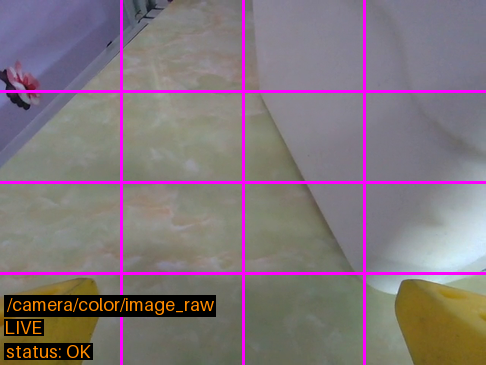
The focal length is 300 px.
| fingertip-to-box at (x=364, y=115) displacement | right: 38 mm; up: 44 mm; forward: 27 mm |
